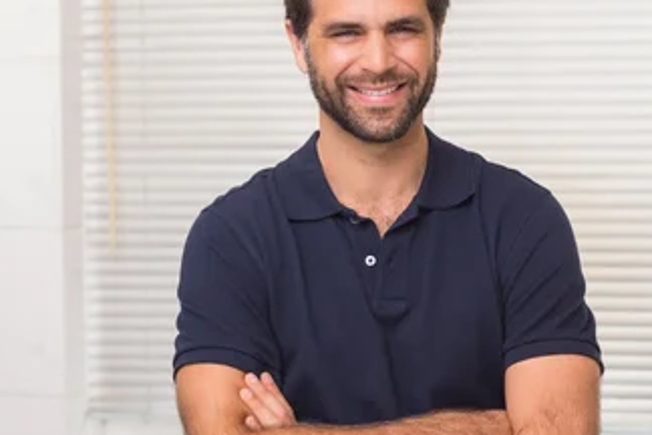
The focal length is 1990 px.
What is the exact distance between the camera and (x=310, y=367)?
2220 mm

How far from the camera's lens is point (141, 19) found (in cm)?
334

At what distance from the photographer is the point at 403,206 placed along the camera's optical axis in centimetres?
227

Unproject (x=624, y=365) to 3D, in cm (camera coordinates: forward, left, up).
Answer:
(312, -47, -23)

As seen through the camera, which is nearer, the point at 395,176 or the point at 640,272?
the point at 395,176

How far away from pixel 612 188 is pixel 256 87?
61cm

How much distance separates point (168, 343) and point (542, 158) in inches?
27.9

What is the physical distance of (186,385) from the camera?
88.4 inches

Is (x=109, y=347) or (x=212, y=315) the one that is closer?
(x=212, y=315)

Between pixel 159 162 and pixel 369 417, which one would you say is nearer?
pixel 369 417

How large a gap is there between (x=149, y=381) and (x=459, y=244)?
122 centimetres

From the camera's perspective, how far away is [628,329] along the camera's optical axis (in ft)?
10.2

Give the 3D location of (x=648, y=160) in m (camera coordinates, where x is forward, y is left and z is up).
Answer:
(3.09, -0.50, 0.09)

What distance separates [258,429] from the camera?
219cm

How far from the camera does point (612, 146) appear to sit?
3.11 metres

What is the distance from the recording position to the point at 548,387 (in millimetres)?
2205

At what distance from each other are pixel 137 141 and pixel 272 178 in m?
1.07

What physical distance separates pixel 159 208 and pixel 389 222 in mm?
1128

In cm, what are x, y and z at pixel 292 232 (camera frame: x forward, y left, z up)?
(226, 4, -2)

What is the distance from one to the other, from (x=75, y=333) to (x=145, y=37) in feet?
1.67

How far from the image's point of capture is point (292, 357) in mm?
2238
